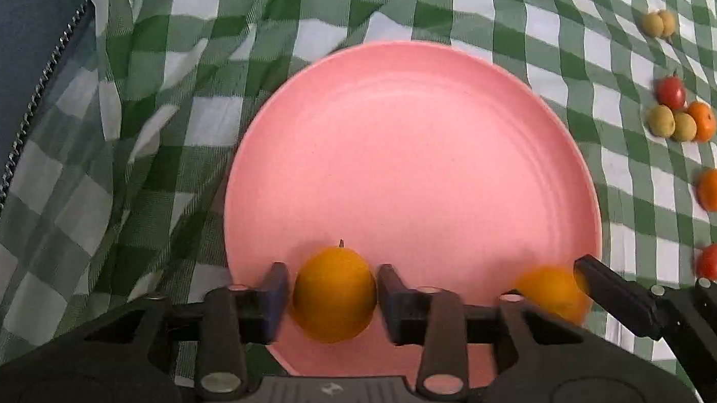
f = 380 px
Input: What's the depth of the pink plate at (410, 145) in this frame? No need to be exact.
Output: 200 millimeters
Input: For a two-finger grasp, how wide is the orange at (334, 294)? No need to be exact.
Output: 32 millimeters
